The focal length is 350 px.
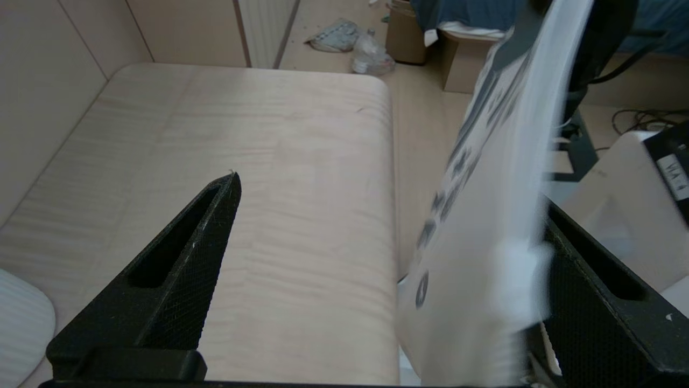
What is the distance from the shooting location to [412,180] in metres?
1.321

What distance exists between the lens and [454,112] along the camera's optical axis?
1553mm

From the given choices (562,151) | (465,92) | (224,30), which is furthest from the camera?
(465,92)

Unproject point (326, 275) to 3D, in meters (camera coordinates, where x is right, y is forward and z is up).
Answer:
(-0.015, 0.297, -0.064)

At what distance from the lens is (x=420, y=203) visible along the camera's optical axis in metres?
1.263

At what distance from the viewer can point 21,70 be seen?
325 millimetres

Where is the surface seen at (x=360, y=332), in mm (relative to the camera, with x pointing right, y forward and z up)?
(13, 274, -104)

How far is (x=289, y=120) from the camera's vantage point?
403mm

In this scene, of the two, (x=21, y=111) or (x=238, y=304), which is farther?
(x=21, y=111)

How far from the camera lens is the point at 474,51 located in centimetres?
144.1

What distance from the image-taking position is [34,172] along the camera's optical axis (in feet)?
1.132

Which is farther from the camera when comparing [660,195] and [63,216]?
[63,216]

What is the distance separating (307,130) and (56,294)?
0.270m

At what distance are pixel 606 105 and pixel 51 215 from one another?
2082 millimetres

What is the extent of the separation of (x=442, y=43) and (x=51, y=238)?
5.553 ft

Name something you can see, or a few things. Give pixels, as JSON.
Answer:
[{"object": "bag", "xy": [484, 215]}]

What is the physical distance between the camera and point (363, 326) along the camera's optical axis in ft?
0.909

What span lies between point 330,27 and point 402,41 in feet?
1.607
